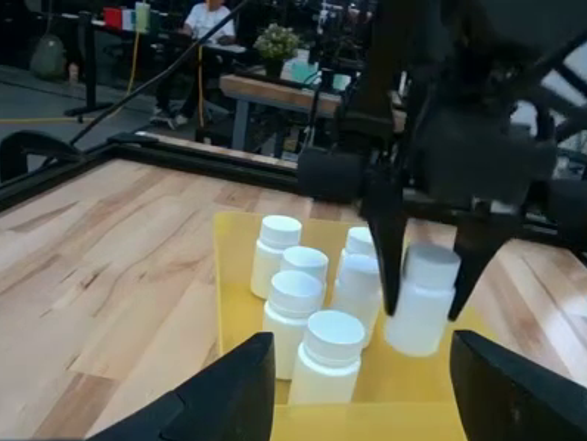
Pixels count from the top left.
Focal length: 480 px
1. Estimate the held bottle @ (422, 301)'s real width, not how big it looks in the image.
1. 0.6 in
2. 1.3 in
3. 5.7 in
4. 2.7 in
2
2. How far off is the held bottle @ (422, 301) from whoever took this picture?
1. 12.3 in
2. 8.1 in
1
